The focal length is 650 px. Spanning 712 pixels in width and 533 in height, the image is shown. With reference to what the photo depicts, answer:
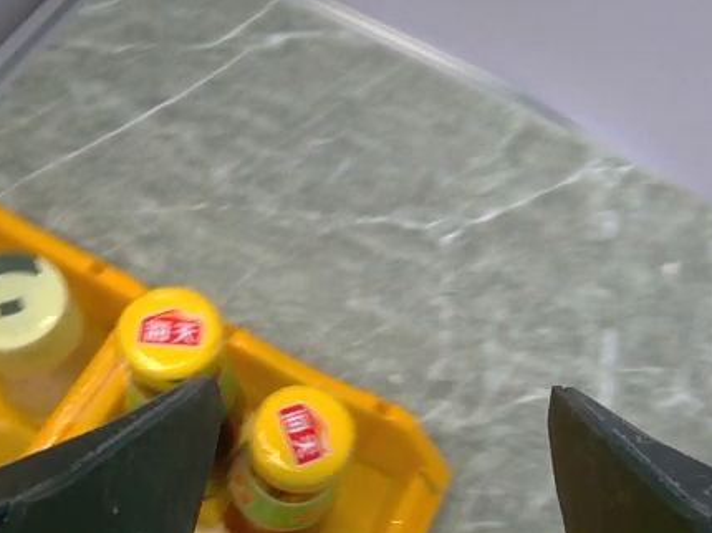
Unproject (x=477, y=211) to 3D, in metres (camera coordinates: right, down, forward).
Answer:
(0.094, -0.042, 0.498)

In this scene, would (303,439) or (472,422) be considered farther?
(472,422)

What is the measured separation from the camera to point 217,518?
359mm

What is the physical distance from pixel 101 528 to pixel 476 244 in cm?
41.3

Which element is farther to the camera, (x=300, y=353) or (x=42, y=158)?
(x=42, y=158)

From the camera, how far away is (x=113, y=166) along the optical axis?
0.459 meters

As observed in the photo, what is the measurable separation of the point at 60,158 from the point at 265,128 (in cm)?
14.1

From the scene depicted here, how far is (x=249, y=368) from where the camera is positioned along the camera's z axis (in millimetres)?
339

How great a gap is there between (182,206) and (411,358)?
0.186 metres

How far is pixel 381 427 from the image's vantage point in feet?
1.094

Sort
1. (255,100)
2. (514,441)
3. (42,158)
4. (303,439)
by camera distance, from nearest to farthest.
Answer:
(303,439), (514,441), (42,158), (255,100)

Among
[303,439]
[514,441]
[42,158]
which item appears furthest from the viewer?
[42,158]

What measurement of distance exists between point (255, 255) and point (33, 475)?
0.357 meters

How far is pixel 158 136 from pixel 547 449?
346 millimetres

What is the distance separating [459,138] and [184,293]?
1.185ft

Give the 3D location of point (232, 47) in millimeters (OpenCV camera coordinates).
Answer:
(-95, -171, 531)

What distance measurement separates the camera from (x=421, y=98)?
54.2cm

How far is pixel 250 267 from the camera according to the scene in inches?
17.35

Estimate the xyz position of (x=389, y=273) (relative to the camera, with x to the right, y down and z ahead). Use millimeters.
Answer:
(24, 6, 458)

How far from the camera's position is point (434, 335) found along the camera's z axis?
441 millimetres

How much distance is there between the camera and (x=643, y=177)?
55.0 cm

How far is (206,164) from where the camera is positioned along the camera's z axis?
1.552 ft

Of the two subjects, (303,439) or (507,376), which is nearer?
(303,439)
